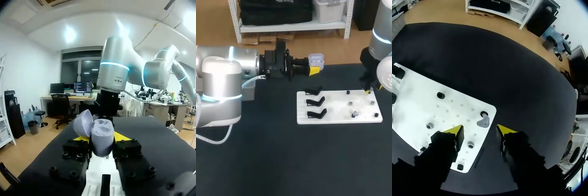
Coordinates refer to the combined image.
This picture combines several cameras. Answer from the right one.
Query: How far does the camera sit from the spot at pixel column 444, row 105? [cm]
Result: 13.6 cm.
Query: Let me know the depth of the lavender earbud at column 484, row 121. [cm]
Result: 11.9 cm.
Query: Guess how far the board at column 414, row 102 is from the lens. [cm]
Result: 12.2 cm.
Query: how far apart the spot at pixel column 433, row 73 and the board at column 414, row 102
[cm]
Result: 7.1 cm.
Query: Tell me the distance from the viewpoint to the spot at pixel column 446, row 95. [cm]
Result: 13.9 cm.
